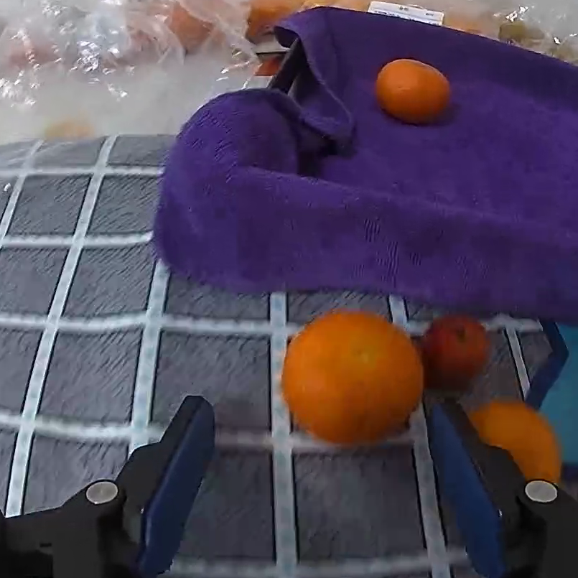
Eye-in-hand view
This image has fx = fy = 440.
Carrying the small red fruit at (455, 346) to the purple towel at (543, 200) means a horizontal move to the right in the frame.
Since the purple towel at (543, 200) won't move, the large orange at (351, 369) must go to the right in the image to meet it.
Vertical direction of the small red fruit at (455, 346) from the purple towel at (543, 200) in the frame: down
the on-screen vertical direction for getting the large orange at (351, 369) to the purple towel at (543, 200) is up
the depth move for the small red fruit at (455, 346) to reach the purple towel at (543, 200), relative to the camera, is farther
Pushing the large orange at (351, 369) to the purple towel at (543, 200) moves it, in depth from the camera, farther
